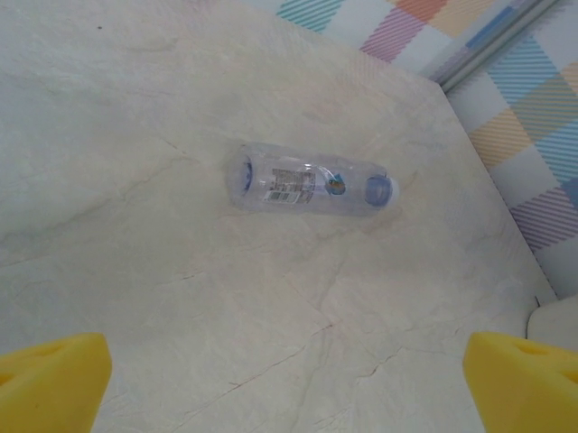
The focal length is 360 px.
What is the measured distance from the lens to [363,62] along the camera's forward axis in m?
0.578

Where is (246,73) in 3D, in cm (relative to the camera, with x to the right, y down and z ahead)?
(-4.2, -16.1, 39.5)

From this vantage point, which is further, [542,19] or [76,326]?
[542,19]

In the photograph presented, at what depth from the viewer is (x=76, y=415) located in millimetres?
79

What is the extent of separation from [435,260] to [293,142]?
22.0 centimetres

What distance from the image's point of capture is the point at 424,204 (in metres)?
0.472

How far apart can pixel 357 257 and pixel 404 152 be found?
23.1 cm

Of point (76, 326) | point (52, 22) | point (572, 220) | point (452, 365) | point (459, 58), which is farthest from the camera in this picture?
point (459, 58)

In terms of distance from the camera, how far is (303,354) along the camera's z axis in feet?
0.882

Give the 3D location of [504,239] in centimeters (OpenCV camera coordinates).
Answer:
(34.7, 3.4, 55.4)

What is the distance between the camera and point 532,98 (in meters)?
0.636

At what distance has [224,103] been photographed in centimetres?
35.3

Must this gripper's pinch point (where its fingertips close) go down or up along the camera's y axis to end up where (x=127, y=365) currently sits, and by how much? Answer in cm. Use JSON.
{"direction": "down", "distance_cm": 5.1}

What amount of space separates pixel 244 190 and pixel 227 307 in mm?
90

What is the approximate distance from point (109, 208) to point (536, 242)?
2.261 ft

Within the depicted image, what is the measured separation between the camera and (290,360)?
261 millimetres

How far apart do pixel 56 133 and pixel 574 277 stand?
0.737 m

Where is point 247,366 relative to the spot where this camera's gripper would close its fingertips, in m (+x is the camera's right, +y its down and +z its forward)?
(-0.025, 0.067, 0.149)

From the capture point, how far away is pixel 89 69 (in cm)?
28.5

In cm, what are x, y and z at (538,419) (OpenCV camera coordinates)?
(5.0, 3.9, 6.8)

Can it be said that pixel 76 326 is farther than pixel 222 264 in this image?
No

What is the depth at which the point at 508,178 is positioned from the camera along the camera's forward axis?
2.184ft

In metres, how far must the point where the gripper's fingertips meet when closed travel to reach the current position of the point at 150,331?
0.156

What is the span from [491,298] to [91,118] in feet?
1.595

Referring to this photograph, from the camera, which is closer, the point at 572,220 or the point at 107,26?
the point at 107,26

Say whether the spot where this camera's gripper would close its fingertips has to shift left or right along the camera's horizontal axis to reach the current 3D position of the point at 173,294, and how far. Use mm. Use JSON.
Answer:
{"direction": "left", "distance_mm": 75}

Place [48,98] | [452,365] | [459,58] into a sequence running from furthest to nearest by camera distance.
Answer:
[459,58]
[452,365]
[48,98]
